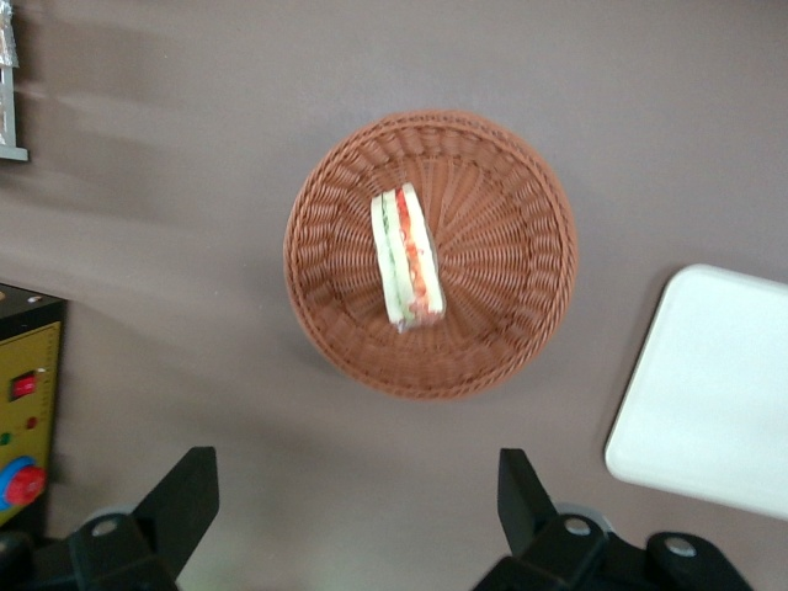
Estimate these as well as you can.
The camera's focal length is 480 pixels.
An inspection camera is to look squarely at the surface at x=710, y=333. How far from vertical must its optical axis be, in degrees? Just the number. 0
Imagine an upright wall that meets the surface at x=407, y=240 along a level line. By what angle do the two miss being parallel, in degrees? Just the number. 49
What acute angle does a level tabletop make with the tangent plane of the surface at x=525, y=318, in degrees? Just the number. 60
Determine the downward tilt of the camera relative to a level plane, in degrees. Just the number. 78
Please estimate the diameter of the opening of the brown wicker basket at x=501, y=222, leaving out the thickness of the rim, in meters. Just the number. 0.274
